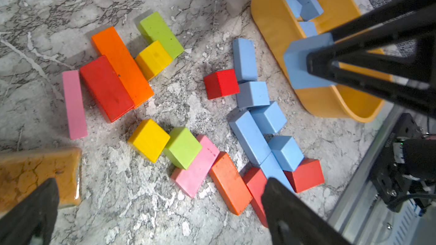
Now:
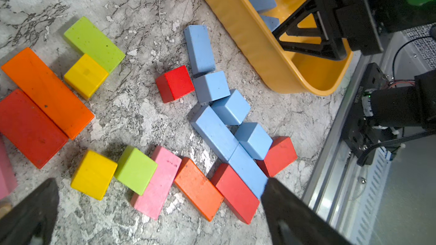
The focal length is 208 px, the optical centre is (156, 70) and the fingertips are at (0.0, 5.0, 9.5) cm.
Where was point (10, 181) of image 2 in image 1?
[85, 128]
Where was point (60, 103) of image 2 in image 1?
[130, 76]
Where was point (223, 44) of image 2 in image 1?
[264, 62]
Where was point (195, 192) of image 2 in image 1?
[228, 184]
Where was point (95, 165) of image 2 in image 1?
[153, 132]
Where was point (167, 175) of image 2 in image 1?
[206, 161]
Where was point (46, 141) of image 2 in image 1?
[119, 101]
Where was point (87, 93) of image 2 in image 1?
[154, 72]
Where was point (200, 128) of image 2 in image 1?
[238, 129]
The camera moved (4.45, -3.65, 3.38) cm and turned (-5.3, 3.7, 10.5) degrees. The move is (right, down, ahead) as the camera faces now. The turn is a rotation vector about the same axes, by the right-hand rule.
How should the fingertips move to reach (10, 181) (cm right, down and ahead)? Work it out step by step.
In image 1: (85, 128)
Lens distortion: small
Corrected for the turn = (85, 128) rotated by (5.3, -3.7, -10.5) degrees = (82, 122)
Disparity in x = 82 − 10 = 72 px
Pixels from centre = 82 − 156 = -74 px
Depth = (focal length × move right − pixels from centre × move ahead) ÷ disparity = (208 × 4.45 − (-74) × 3.38) ÷ 72 = (925.6 − (-250.12)) ÷ 72 = 1175.72 ÷ 72 = 16.3 cm
Right of the camera ≈ -11.5 cm
Down from the camera ≈ 8.2 cm
Offset = (right, down, depth) − fingertips = (-11.5, 8.2, 16.3) − (0.0, 5.0, 9.5) = (-11.5, 3.2, 6.8) cm
Between the fingers? no
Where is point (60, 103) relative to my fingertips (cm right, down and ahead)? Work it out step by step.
In image 1: (130, 76)
Lens distortion: small
Corrected for the turn = (130, 76) rotated by (5.3, -3.7, -10.5) degrees = (116, 63)
Disparity in x = 116 − 60 = 56 px
Pixels from centre = 116 − 156 = -40 px
Depth = (focal length × move right − pixels from centre × move ahead) ÷ disparity = (208 × 4.45 − (-40) × 3.38) ÷ 56 = (925.6 − (-135.2)) ÷ 56 = 1060.8 ÷ 56 = 18.9 cm
Right of the camera = (x − centre x) × depth ÷ focal length = (60 − 156) × 18.9 ÷ 208 = -8.7 cm
Down from the camera = (y − centre y) × depth ÷ focal length = (103 − 70) × 18.9 ÷ 208 = 3.0 cm
Offset = (right, down, depth) − fingertips = (-8.7, 3.0, 18.9) − (0.0, 5.0, 9.5) = (-8.7, -2.0, 9.4) cm
Between the fingers? no
